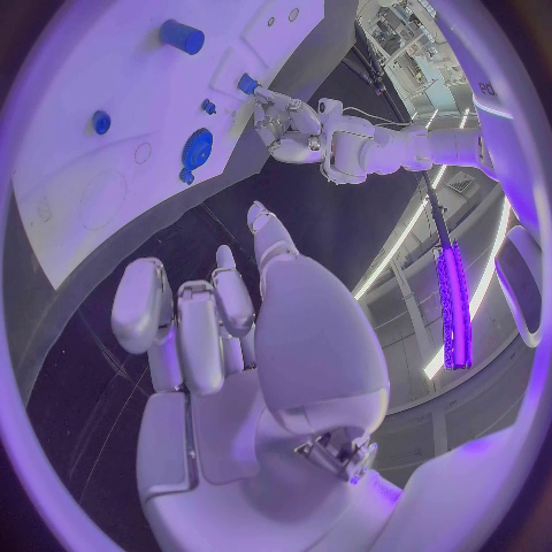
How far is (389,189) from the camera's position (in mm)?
1006

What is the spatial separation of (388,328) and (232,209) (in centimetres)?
283.9

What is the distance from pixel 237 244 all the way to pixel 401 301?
279.2 cm

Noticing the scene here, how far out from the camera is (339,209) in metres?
1.056

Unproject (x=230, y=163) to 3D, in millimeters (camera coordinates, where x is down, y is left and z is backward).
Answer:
(-256, 116, -391)

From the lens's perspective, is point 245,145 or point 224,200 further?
point 224,200

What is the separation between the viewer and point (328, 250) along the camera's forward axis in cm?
116.8

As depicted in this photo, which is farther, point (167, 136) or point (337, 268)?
point (337, 268)

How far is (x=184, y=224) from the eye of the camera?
30.28 inches

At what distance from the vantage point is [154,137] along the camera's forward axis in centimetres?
12.2

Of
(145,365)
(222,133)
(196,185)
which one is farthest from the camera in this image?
(145,365)

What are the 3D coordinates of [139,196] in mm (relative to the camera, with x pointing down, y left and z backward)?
(-89, 183, -159)

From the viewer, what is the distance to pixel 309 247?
1145mm

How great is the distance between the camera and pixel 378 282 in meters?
2.687

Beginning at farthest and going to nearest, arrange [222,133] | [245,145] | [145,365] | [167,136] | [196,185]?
[145,365], [245,145], [196,185], [222,133], [167,136]

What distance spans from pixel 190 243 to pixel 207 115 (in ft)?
2.371

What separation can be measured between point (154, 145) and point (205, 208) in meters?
0.771

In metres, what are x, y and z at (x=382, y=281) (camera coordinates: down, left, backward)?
(0.085, -2.226, -2.651)

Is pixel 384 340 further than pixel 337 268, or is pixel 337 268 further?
pixel 384 340

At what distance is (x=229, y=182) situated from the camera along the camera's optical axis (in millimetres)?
488

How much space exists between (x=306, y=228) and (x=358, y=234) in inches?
17.93

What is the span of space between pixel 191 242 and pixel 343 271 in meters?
1.162

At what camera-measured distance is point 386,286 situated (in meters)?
2.511
